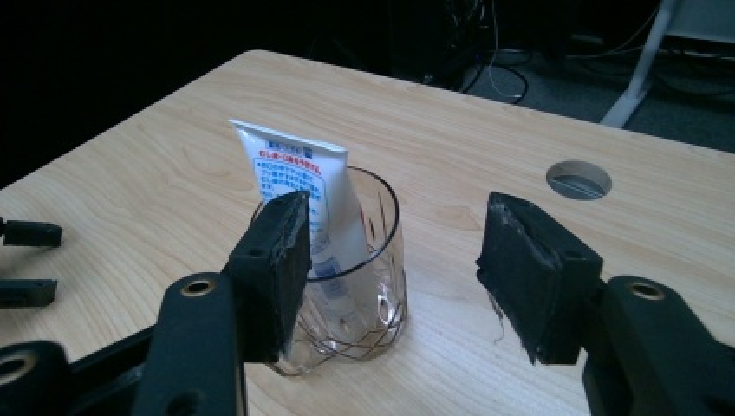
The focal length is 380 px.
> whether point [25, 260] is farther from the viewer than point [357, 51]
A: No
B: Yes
A
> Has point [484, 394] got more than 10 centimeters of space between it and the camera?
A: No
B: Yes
B
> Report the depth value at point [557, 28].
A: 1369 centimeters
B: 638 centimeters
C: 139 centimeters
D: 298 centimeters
C
